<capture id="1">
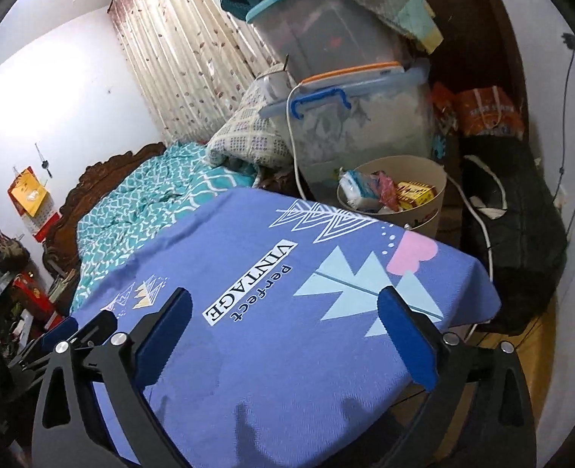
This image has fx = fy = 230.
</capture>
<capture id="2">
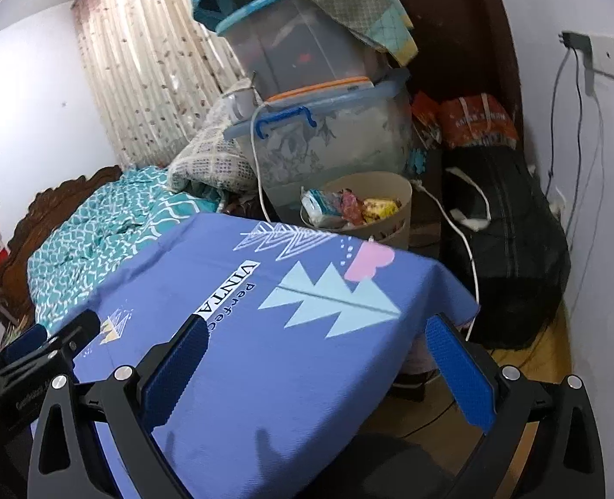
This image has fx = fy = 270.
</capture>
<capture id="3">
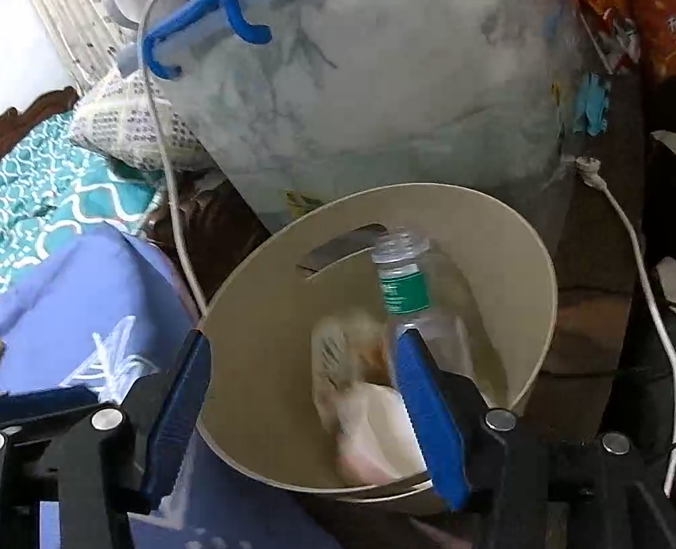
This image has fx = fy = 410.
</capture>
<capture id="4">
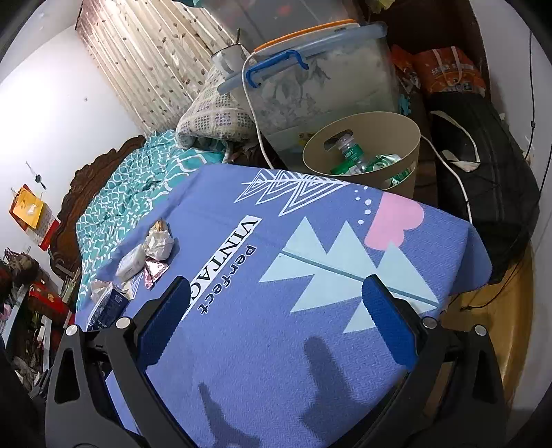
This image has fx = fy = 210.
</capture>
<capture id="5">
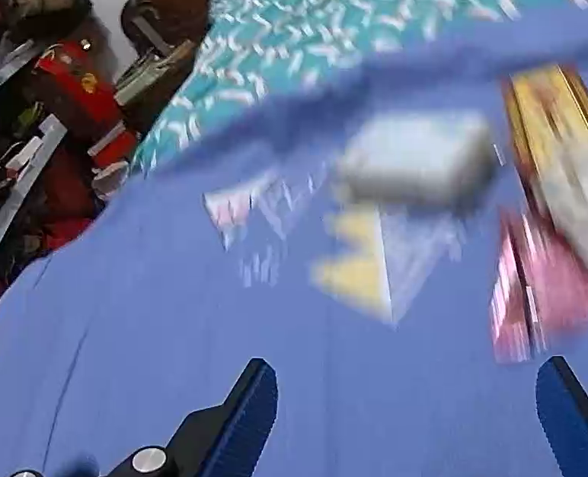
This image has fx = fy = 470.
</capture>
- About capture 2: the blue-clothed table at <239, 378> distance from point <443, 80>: 1371 mm
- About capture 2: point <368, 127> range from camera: 514 mm
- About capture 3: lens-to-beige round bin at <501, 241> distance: 226 mm
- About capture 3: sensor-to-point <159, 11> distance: 279 mm
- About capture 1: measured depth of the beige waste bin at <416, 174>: 425 mm
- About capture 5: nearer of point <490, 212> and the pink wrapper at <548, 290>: the pink wrapper at <548, 290>
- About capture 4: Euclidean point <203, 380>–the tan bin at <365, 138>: 480 mm
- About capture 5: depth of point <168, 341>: 331 mm
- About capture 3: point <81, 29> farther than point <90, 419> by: 1431 mm
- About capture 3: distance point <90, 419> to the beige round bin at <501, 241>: 218 mm
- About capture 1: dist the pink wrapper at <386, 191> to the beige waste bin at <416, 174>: 124 mm
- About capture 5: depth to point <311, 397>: 226 mm
